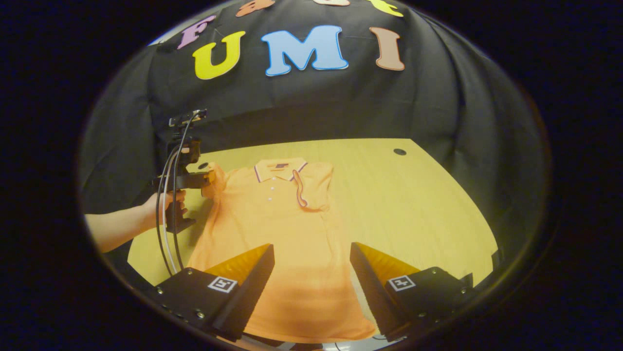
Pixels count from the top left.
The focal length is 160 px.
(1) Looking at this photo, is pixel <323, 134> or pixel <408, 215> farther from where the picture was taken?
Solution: pixel <323, 134>
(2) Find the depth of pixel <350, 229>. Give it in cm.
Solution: 30.3 centimetres
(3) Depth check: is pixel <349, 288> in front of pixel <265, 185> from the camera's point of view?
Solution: yep
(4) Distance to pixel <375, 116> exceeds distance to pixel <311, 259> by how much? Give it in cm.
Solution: 34.7 centimetres
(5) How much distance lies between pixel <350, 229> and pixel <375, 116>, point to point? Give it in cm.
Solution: 56.0 centimetres
